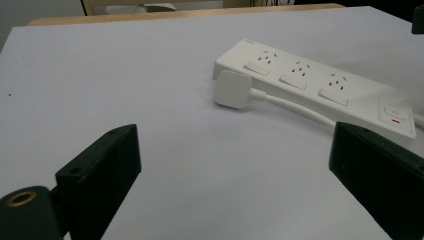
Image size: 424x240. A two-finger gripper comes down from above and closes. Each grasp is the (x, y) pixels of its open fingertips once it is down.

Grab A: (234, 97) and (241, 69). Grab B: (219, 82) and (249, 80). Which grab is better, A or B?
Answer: A

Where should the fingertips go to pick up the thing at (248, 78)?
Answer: [[228, 96], [245, 69]]

